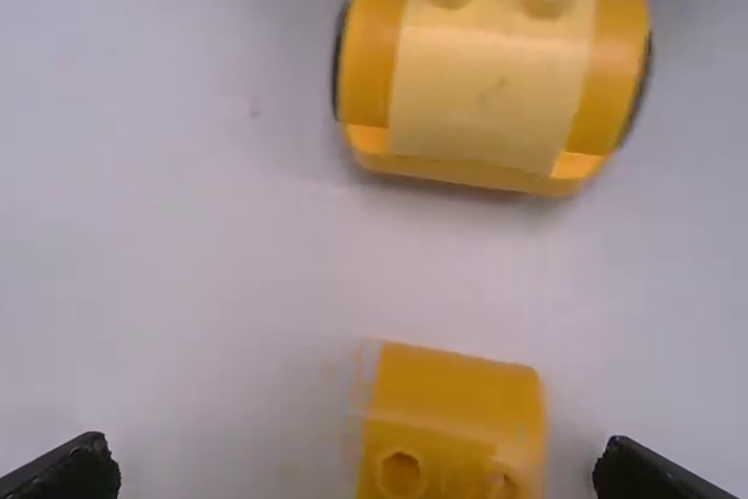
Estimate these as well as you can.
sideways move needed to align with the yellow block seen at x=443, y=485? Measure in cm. Roughly 1.5cm to the right for the yellow block seen at x=443, y=485.
